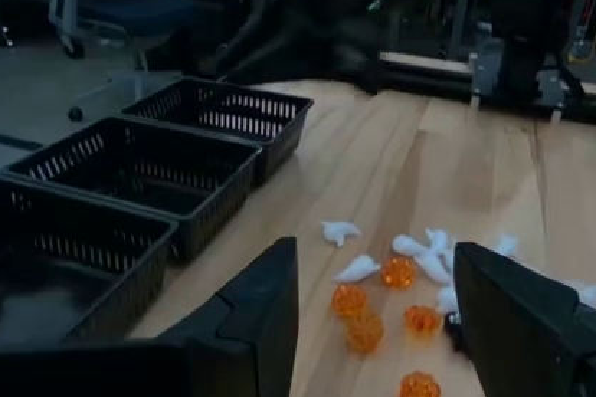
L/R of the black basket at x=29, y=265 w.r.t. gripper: left
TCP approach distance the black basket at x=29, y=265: 0.185 m
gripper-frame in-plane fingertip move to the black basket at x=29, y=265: left 0.238 m; down 0.106 m
